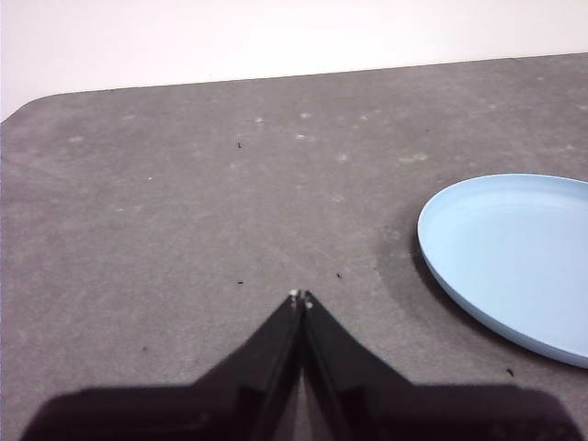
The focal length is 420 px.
How far does the camera sit from the spot at <188, 99>? [mm] Leave out the unit.
644
From the camera's point of view, which is nearer: the plate seen at <510, 258> or the spot at <288, 191>?
plate seen at <510, 258>
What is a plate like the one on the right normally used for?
Holding or serving food
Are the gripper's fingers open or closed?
Closed, tips together
Distance of the spot at <26, 341> from camera < 600 mm? (Y/N)
Y
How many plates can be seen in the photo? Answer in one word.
One
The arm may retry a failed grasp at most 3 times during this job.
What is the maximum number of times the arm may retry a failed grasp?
The arm may retry a failed grasp at most 3 times.
